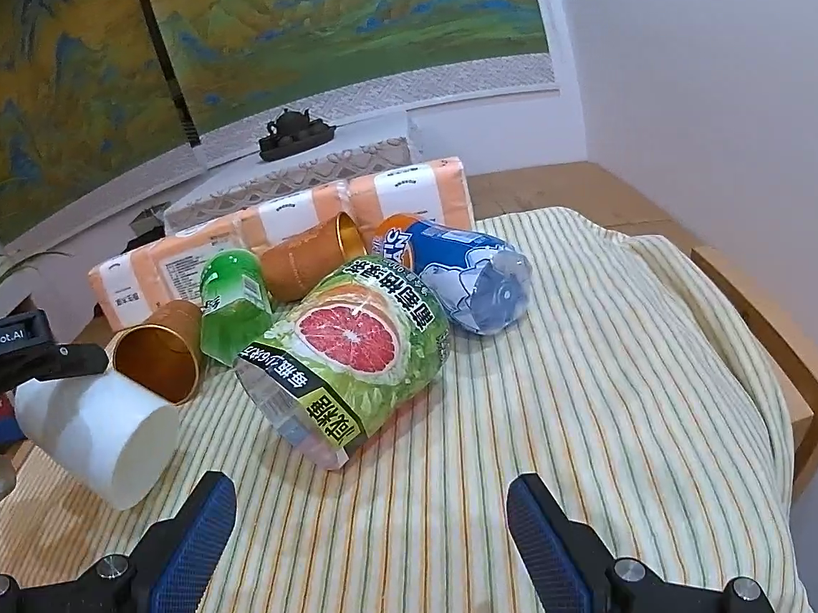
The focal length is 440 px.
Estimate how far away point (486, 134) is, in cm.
157.2
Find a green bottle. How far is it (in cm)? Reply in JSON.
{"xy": [238, 311], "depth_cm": 33.0}
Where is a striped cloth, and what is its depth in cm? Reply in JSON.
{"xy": [632, 389], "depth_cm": 22.7}
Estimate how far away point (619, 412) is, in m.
0.216
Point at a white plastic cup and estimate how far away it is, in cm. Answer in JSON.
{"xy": [107, 427], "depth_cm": 21.1}
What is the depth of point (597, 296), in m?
0.307
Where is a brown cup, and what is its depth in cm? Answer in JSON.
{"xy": [294, 266], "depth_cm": 38.6}
